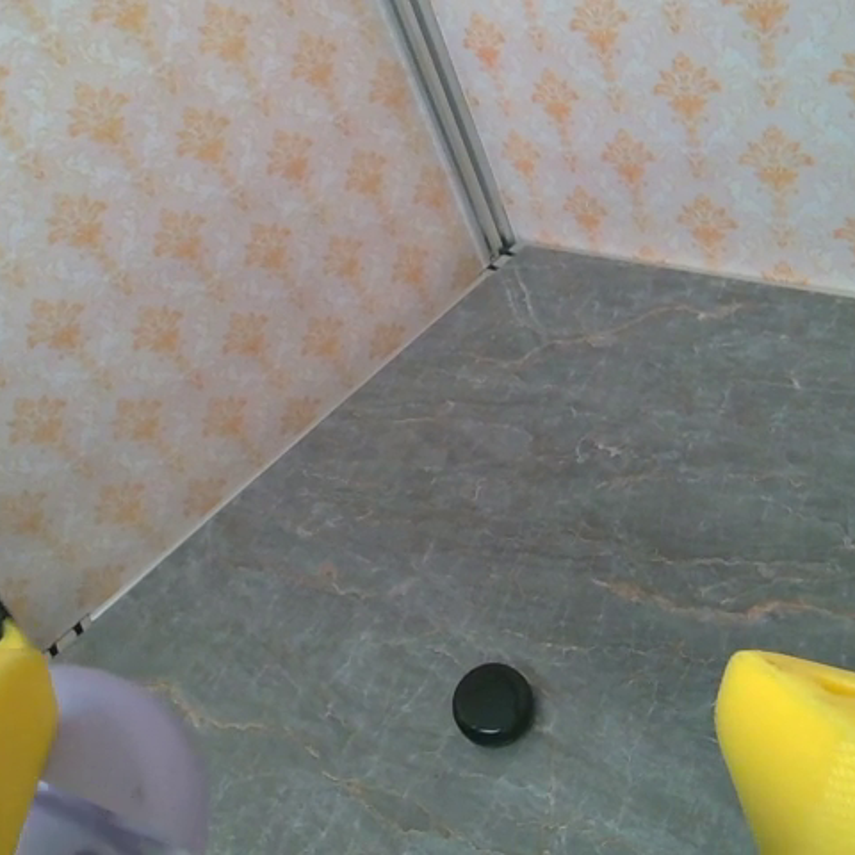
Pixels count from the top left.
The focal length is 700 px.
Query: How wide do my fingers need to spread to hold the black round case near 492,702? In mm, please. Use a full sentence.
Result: From the image, the width of the black round case near 492,702 is estimated at 48 mm.
